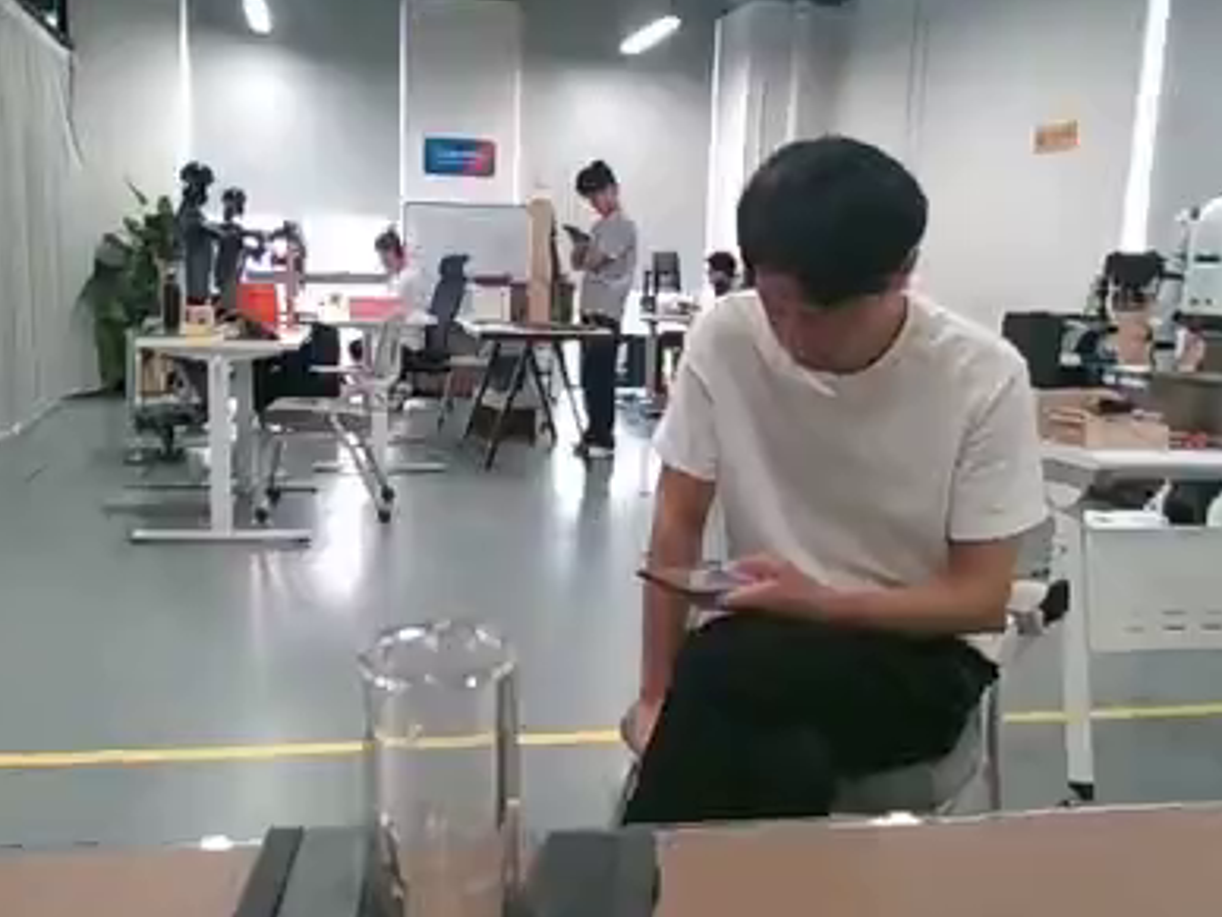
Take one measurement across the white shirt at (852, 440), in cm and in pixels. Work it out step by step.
Physical size ≈ 45.9 cm
Endpoints: (659, 433), (1037, 447)
Apparent size = √((1037 − 659)² + (447 − 433)²) = 378 px
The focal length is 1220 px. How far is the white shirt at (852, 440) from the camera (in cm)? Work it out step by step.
Distance = focal length × physical size / apparent size = 1220 × 45.9 / 378 = 148.1 cm
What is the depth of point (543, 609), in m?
3.756
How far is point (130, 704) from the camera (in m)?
2.907
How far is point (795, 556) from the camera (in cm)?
151.3
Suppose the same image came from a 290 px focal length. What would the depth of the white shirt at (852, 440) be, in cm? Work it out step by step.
Distance = focal length × physical size / apparent size = 290 × 45.9 / 378 = 35.2 cm
